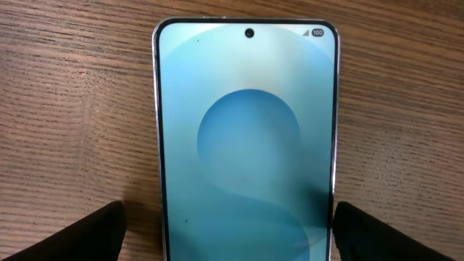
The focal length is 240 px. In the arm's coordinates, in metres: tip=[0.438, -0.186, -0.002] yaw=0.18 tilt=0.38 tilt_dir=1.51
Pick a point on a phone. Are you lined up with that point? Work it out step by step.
Phone: at (245, 73)
Where the gripper would land: (229, 214)
Gap right in the image ≈ 0.005 m
Gap up in the image ≈ 0.056 m
Image right, in the arm's axes = (cos(yaw), sin(yaw)) = (cos(0.18), sin(0.18)) = (0.984, 0.179)
Image up, in the arm's axes = (-sin(yaw), cos(yaw)) = (-0.179, 0.984)
Move = gap right * image right + gap up * image up = 0.005 * (0.984, 0.179) + 0.056 * (-0.179, 0.984) = (-0.005, 0.056) m
Goal = tip + move = (0.438, -0.186) + (-0.005, 0.056) = (0.433, -0.130) m
Length of the move = sqrt((-0.005)^2 + 0.056^2) = 0.056 m
Lined up (within 0.02 m)? 0.056 >= 0.02, so no
